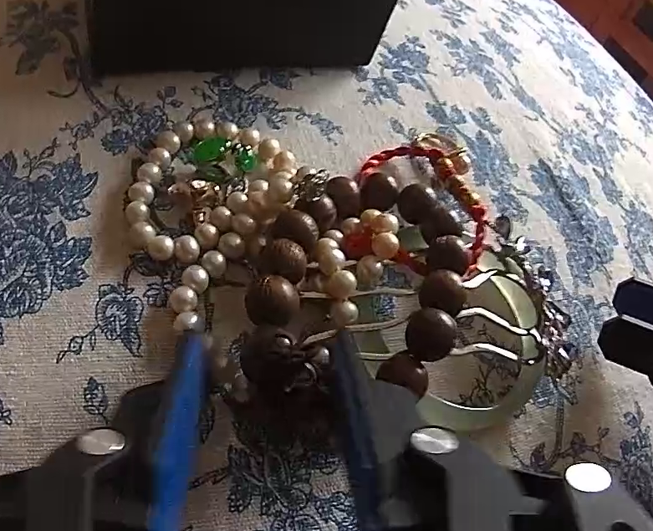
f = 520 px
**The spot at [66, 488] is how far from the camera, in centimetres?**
approximately 6.4 centimetres

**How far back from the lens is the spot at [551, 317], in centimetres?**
approximately 15.6 centimetres

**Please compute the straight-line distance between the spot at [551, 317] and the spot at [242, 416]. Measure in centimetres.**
approximately 10.1 centimetres

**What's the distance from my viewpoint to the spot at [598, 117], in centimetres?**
approximately 29.2 centimetres

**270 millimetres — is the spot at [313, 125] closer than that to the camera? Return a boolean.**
true

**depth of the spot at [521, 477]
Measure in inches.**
approximately 3.0 inches

